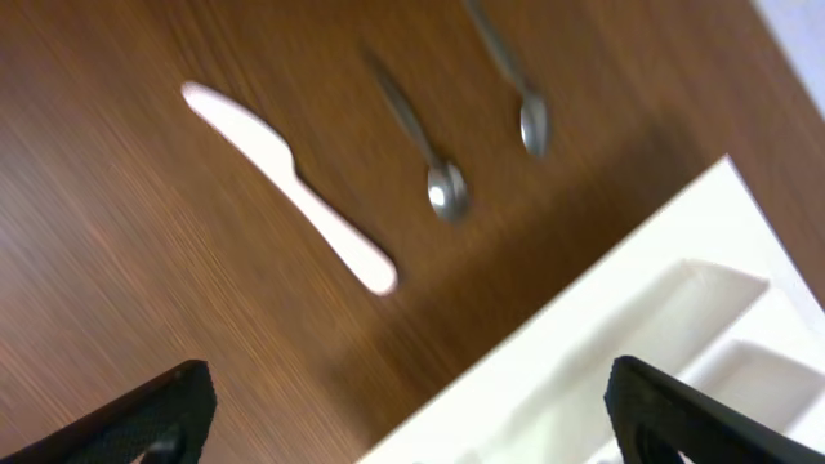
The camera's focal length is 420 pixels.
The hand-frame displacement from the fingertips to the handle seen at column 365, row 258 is 3.1 cm left, 6.5 cm down and 17.0 cm forward.
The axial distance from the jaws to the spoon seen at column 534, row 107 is 24.0 cm.
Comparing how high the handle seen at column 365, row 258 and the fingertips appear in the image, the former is higher.
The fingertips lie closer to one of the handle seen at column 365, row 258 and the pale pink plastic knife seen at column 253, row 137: the handle.
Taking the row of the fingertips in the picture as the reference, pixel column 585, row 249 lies above it.
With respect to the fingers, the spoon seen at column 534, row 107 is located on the right.
